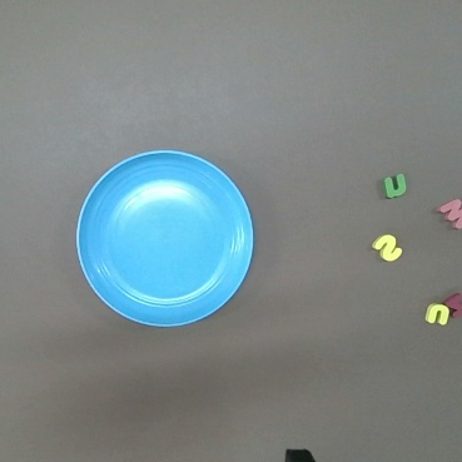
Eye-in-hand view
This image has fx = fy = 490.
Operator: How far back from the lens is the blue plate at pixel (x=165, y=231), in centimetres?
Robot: 56.0 cm
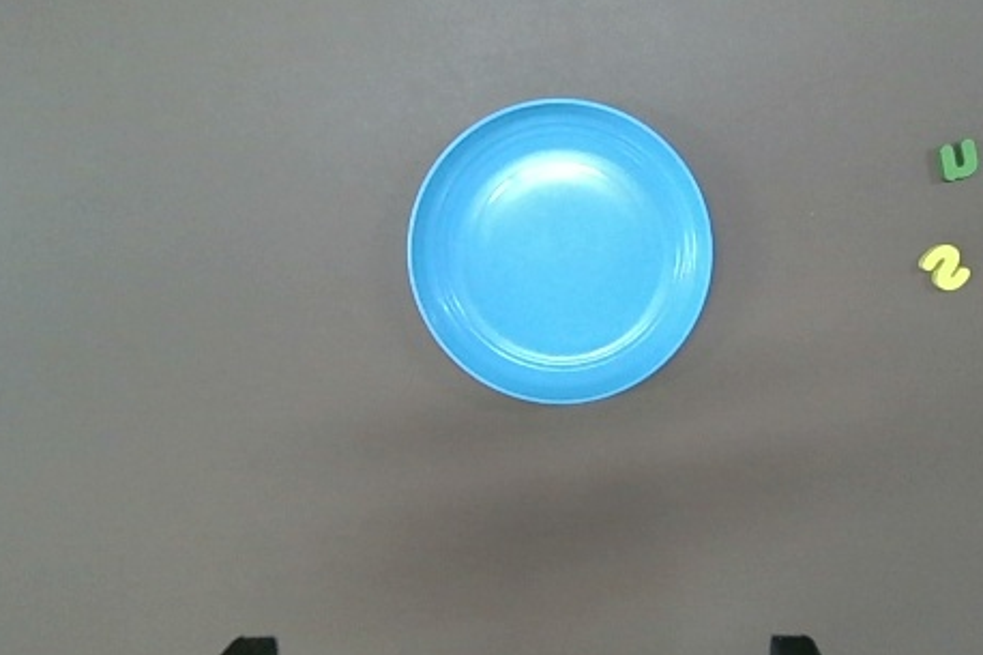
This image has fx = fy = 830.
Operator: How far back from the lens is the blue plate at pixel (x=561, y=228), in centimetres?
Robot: 55.4 cm
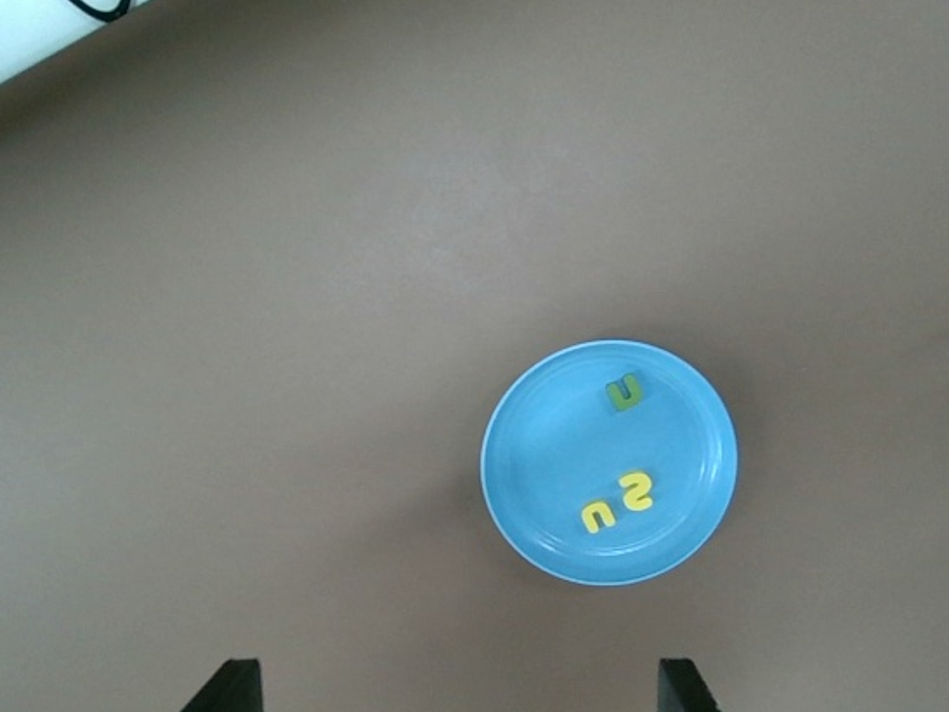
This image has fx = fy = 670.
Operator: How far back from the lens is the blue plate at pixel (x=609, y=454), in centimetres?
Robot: 53.6 cm
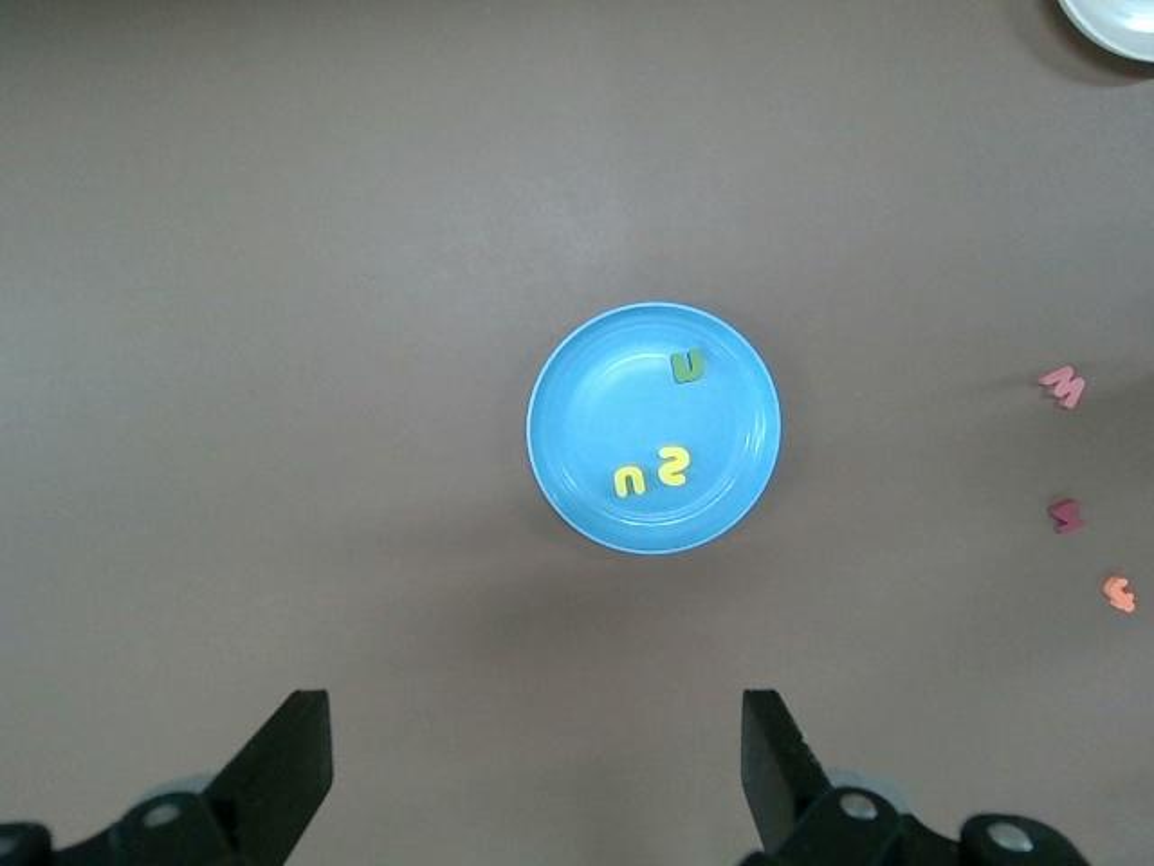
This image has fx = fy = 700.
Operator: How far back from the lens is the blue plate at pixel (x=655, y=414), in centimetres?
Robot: 56.0 cm
